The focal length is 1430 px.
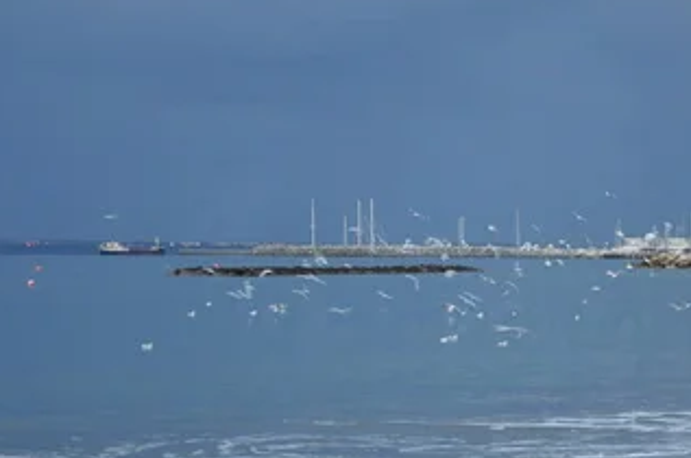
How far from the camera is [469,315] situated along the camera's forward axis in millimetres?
69078

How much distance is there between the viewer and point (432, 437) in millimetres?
20647

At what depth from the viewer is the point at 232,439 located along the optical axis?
827 inches

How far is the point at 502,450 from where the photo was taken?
18.6m

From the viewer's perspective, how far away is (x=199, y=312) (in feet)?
234

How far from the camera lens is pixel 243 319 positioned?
65.7 metres

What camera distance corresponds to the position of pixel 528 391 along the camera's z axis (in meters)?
28.9

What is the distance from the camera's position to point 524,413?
24.1 metres
